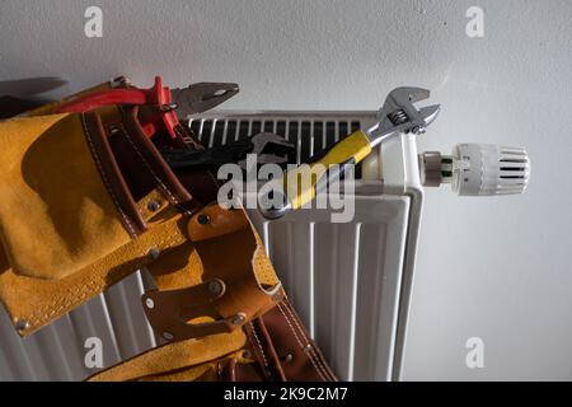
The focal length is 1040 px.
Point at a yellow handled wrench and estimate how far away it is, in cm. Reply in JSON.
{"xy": [354, 149], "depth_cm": 94.2}
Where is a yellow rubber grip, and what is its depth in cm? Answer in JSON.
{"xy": [319, 168], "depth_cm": 93.1}
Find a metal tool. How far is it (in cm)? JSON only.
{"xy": [159, 99], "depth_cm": 96.4}
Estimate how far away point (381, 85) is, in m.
1.032
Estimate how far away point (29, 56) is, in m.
1.023
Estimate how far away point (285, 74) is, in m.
1.027
